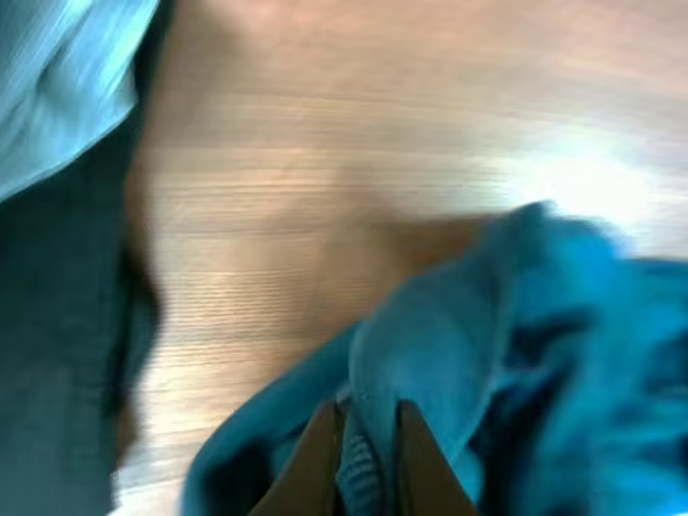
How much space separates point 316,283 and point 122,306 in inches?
3.53

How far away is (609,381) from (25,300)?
0.321m

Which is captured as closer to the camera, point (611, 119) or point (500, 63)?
point (500, 63)

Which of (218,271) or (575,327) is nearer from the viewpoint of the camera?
(218,271)

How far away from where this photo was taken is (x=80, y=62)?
0.143 m

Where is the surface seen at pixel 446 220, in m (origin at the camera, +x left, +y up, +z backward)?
(-0.058, 0.021, -0.261)

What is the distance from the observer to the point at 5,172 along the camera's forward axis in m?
0.155

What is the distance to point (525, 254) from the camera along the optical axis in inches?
10.21

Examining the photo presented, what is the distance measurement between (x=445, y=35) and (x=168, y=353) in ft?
0.708

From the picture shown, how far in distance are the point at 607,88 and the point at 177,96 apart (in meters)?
0.254

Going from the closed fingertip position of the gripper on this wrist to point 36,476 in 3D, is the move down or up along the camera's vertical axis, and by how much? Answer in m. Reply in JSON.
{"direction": "down", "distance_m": 0.052}

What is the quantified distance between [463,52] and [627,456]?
0.284m

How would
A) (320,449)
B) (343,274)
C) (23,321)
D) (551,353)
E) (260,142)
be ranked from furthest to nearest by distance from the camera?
(551,353), (343,274), (260,142), (23,321), (320,449)

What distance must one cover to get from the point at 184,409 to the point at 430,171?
176 mm

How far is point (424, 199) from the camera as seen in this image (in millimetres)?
256

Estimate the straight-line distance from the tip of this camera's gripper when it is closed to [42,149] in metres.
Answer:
0.141

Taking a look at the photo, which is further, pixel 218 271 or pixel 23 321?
pixel 218 271

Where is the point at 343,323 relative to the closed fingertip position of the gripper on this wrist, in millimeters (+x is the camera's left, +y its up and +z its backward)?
(5, -1, -156)

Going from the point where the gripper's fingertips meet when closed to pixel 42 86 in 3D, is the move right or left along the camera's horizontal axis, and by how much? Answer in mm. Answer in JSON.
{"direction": "left", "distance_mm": 96}

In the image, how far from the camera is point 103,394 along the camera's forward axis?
19.6 cm

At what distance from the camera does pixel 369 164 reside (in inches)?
9.58

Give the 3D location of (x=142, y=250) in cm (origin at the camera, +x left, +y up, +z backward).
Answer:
(9.1, 0.4, -21.7)

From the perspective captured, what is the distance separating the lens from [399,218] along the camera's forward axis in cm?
25.2

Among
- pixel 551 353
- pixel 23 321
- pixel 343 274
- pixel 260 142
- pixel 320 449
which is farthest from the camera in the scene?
pixel 551 353

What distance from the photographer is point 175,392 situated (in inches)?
9.01

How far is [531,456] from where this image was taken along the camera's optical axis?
0.900ft

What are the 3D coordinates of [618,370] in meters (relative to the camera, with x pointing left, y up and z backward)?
(-0.183, -0.075, -0.297)
